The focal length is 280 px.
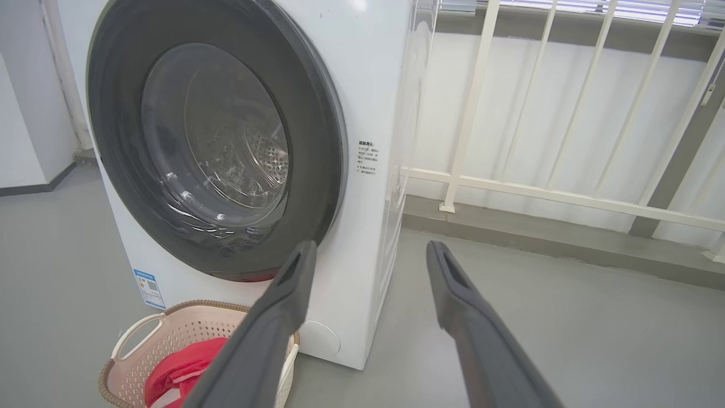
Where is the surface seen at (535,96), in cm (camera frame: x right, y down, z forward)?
(74.2, -55.6, 116.3)

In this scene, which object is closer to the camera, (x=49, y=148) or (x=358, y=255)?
(x=358, y=255)

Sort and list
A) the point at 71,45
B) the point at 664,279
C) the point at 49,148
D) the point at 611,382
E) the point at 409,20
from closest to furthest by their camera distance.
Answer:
the point at 409,20 < the point at 71,45 < the point at 611,382 < the point at 664,279 < the point at 49,148

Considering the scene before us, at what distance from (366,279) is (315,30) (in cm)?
38.5

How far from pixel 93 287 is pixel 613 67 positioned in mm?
1983

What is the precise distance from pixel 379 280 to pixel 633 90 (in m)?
1.328

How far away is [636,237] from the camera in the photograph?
4.325 ft

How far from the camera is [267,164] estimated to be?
1.628ft

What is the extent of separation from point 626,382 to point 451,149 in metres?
1.032

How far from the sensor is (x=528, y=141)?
1.238 meters

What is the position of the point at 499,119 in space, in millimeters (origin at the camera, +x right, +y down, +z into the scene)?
(626, -484, 1244)

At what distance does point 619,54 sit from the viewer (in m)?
1.025

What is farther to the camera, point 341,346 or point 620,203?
point 620,203

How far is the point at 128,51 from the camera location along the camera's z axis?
0.425 m

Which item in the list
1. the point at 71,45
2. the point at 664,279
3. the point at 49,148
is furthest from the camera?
the point at 49,148

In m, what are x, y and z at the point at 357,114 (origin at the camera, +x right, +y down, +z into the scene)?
(-0.005, -0.157, 0.390)

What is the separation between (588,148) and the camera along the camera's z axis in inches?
46.46

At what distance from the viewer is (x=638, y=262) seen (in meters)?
1.126

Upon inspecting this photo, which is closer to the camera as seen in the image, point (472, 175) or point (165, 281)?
point (165, 281)

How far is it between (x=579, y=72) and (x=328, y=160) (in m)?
1.280

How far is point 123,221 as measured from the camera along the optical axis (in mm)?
618

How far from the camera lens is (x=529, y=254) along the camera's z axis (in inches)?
47.23

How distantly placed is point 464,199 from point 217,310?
1.254 metres
